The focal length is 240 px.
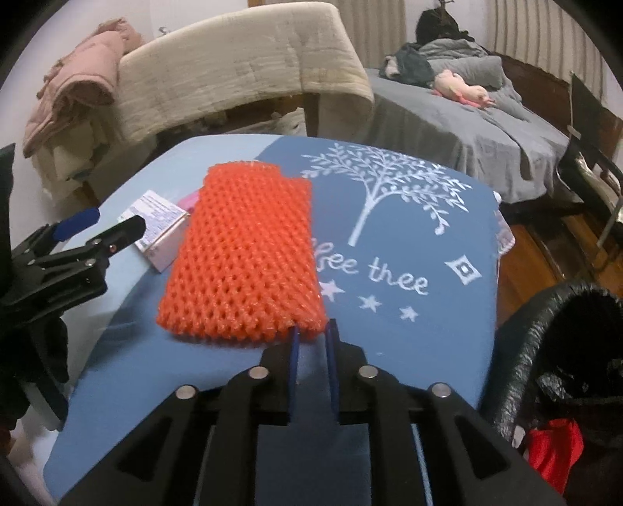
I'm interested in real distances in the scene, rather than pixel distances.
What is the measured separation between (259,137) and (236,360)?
0.35 metres

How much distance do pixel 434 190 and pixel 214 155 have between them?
32.5 centimetres

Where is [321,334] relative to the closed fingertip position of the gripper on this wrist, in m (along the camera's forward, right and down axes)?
(0.017, 0.005, 0.007)

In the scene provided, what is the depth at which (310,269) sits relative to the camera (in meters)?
0.15

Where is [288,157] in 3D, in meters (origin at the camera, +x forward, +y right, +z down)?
(0.295, -0.031, -0.144)

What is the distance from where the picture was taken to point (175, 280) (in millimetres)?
143

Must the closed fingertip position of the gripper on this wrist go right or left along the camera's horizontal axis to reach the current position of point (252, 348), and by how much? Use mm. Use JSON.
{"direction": "left", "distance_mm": 39}

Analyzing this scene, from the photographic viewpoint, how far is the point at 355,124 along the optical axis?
53.4cm

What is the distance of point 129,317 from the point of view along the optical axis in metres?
0.16

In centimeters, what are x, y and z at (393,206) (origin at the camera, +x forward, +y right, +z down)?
(21.9, 7.9, -5.7)

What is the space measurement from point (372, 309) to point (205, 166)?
0.31 metres

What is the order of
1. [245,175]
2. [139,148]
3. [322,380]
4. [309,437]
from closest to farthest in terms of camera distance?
[309,437] < [322,380] < [245,175] < [139,148]

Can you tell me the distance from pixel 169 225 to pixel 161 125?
51.9 centimetres

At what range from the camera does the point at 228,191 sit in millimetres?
188

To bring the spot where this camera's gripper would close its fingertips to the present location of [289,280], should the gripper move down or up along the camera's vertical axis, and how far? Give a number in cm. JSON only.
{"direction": "up", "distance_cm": 2.8}

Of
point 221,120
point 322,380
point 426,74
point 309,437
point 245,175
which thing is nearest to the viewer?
point 309,437

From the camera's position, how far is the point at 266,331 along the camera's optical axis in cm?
12.6

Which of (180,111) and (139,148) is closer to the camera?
(180,111)

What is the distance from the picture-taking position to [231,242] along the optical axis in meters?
0.16

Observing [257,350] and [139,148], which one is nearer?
[257,350]

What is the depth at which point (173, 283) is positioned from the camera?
0.14m

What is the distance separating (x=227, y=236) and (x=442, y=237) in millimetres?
177

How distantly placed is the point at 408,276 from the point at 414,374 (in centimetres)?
7.3

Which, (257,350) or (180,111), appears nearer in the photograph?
(257,350)

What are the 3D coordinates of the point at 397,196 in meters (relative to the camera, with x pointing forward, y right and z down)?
(0.230, 0.088, -0.072)

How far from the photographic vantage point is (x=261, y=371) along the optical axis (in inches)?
2.98

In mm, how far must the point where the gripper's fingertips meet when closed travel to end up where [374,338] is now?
41
